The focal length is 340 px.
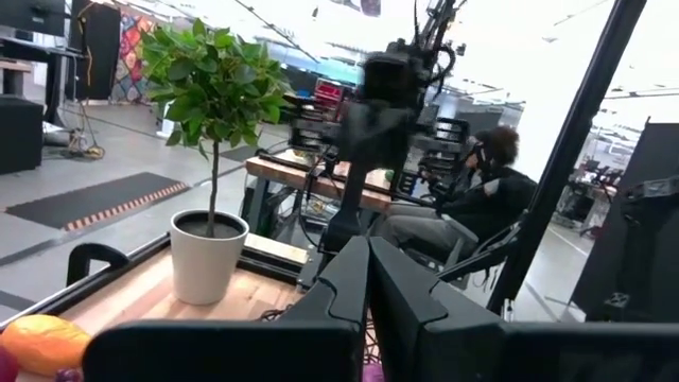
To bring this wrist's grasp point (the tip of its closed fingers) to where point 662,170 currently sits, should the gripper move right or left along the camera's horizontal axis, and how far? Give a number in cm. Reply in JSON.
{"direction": "right", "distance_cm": 241.1}

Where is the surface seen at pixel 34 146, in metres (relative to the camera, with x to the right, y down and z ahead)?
(-2.734, -0.416, 3.022)

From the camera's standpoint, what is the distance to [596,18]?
14.185 ft

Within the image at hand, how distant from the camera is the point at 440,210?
83.06 inches

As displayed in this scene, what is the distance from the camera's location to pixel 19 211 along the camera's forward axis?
239.4 centimetres

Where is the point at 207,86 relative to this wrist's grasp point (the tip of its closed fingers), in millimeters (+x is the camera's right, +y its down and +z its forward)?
(-195, -167, 362)

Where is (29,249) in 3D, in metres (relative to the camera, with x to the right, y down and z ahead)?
(-1.869, 0.336, 2.030)

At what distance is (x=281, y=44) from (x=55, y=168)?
3.415 metres

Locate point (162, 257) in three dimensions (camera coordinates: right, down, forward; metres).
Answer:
(-0.385, 0.137, 0.734)

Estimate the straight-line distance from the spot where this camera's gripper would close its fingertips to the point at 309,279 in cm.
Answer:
67.0

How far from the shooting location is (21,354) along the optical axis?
1.305ft

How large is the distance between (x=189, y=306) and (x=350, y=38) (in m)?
5.241

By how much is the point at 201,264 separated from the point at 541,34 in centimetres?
551.9

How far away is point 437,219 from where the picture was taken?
2116 millimetres

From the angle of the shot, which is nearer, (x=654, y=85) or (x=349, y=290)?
(x=349, y=290)

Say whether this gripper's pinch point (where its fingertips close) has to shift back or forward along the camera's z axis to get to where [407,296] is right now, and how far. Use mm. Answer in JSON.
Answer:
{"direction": "back", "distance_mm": 42}

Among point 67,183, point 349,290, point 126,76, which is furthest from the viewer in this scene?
point 126,76

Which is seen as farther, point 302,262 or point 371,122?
point 302,262

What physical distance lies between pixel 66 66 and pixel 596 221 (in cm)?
729.7

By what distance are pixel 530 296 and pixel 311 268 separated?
125.08 inches

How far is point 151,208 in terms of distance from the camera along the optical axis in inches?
116.80

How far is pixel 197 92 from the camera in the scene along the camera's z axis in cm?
47.2

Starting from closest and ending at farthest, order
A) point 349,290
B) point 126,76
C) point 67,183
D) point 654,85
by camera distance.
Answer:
point 349,290, point 67,183, point 654,85, point 126,76

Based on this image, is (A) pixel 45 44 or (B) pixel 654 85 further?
(B) pixel 654 85

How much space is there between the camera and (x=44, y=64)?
3.615m

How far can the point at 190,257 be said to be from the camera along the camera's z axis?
58.0 centimetres

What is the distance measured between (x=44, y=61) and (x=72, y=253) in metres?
4.194
